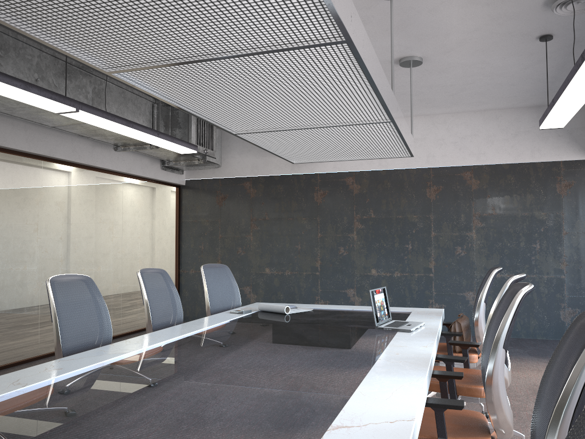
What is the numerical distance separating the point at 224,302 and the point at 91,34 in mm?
3287

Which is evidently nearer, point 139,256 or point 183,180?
point 139,256

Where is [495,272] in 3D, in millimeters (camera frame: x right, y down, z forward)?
(1639, 431, 4089)

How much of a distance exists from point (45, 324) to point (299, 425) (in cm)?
544

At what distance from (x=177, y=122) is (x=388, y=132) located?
3.55m

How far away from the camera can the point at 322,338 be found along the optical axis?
331 cm

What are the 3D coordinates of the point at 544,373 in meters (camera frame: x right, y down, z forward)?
(0.82, 0.50, 1.65)

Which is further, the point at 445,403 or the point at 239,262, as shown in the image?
the point at 239,262

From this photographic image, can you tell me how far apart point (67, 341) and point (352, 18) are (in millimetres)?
2493

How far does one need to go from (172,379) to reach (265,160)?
6598 mm

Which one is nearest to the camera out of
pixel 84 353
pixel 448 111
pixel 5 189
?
pixel 84 353

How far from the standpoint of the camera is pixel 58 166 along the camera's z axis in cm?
642

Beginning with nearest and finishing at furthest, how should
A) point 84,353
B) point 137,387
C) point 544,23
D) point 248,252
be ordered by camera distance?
point 137,387
point 84,353
point 544,23
point 248,252

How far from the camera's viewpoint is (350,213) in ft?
26.8

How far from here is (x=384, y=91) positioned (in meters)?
3.34

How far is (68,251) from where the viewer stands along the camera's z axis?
6.56 m

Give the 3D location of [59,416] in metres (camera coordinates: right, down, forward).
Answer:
(-0.83, 0.70, 1.81)

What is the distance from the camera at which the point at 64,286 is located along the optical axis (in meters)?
3.26

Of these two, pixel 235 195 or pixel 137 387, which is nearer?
pixel 137 387

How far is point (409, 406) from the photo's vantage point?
1.89 metres

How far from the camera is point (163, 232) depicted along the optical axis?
8.67m

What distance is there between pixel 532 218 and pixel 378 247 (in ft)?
7.41

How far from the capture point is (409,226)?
25.8 ft
